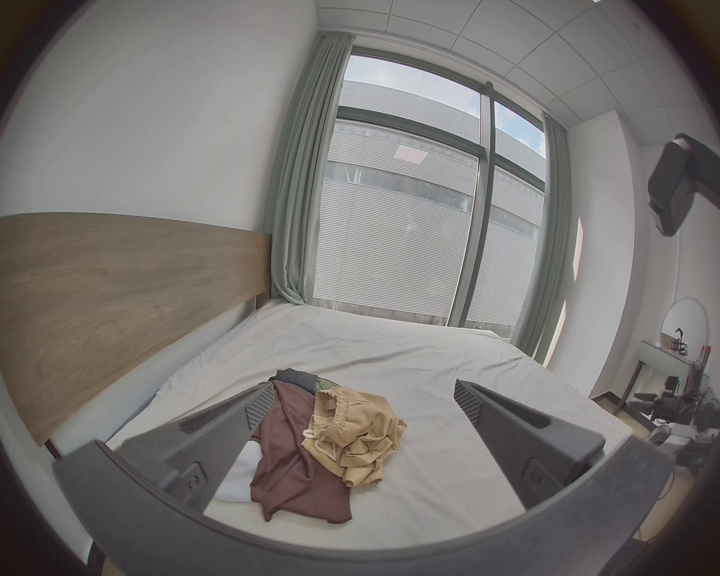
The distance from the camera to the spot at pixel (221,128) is fifty-six centimetres.
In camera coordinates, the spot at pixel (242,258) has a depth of ninety-three centimetres.
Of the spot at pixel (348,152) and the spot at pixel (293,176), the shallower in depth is the spot at pixel (293,176).
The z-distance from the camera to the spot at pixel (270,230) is one hundred twenty-four centimetres.
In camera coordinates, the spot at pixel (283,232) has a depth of one hundred twenty-four centimetres.
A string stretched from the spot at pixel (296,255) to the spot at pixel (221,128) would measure eighty-nine centimetres.
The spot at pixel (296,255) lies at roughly one hundred thirty-two centimetres from the camera.
